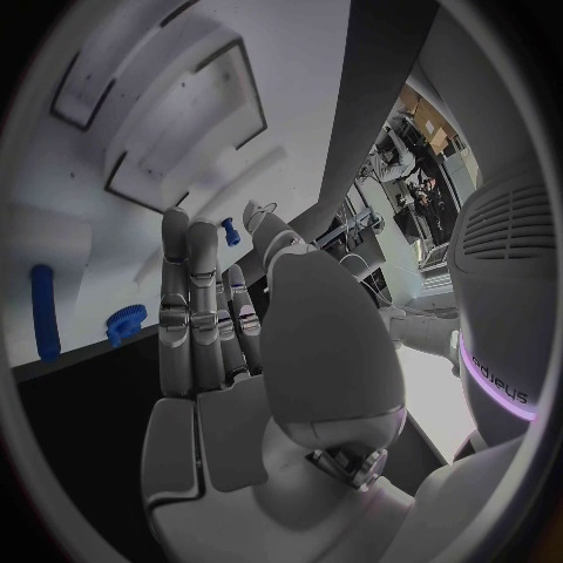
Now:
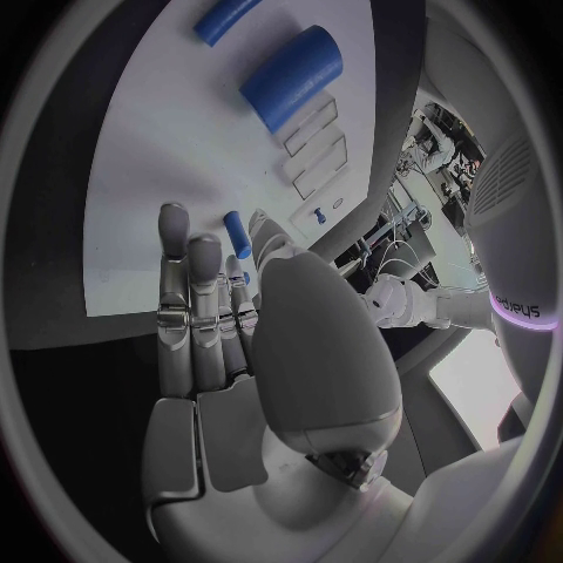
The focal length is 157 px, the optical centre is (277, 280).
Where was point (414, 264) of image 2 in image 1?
[363, 269]
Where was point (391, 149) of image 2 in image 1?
[361, 140]
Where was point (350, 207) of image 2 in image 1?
[292, 212]
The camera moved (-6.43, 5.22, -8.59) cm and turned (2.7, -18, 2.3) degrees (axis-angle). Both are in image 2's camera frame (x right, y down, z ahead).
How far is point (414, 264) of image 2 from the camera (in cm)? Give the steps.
In image 1: (363, 269)
Lens distortion: too large to triangulate
Depth by eye: about 111.3 cm
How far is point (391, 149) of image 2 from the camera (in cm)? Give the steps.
In image 1: (361, 140)
Lens distortion: too large to triangulate
Depth by eye: about 20.9 cm
